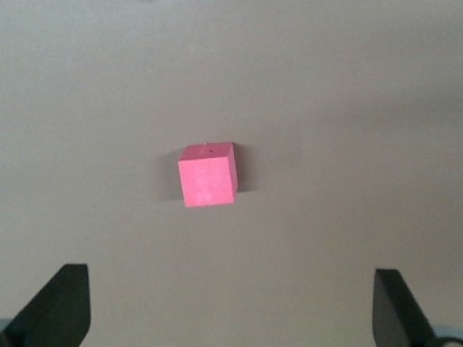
Query: the pinkish-red cube how wide
(in inches) Digits only.
Result: 2.6
